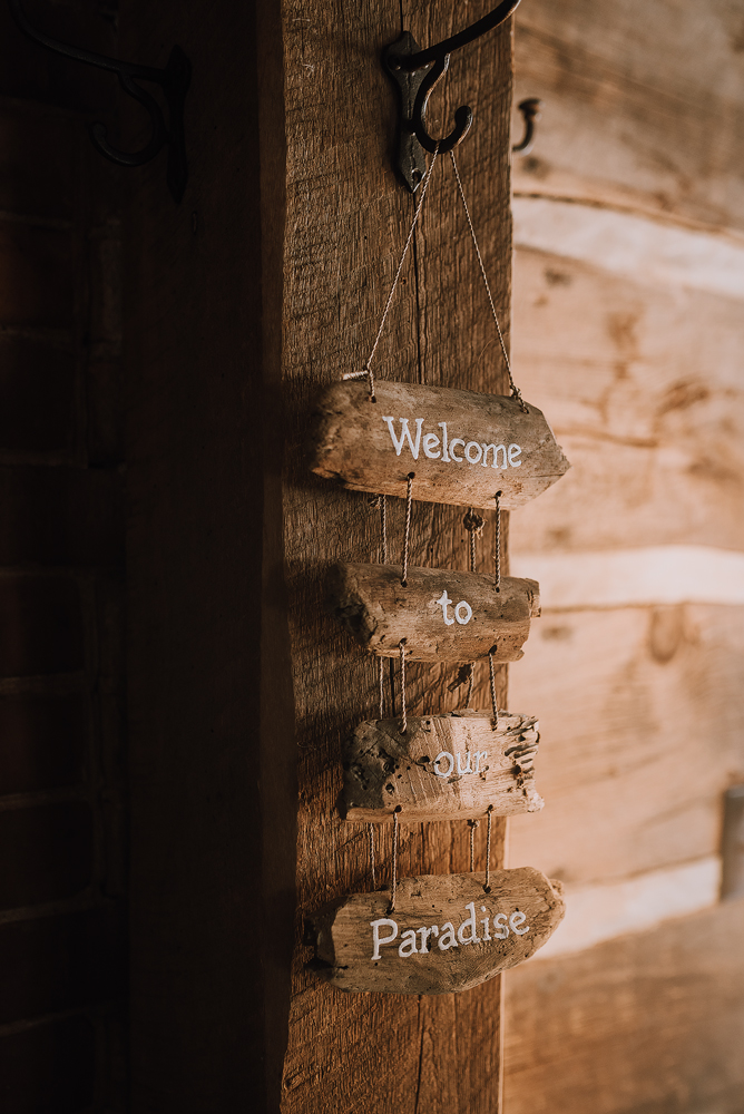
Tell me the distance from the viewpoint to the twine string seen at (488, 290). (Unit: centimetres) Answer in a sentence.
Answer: From the lens, the twine string seen at (488, 290) is about 84.0 cm away.
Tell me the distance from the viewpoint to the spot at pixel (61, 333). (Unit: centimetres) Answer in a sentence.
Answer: From the lens, the spot at pixel (61, 333) is about 99.6 cm away.
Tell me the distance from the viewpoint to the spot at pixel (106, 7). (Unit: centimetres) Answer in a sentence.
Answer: From the lens, the spot at pixel (106, 7) is about 99.4 cm away.
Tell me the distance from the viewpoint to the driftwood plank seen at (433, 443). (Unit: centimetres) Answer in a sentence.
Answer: From the lens, the driftwood plank seen at (433, 443) is about 75.7 cm away.
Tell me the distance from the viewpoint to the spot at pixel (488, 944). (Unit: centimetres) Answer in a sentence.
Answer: From the lens, the spot at pixel (488, 944) is about 78.7 cm away.
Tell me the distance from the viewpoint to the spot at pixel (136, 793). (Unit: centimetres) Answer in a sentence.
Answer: From the lens, the spot at pixel (136, 793) is about 99.9 cm away.
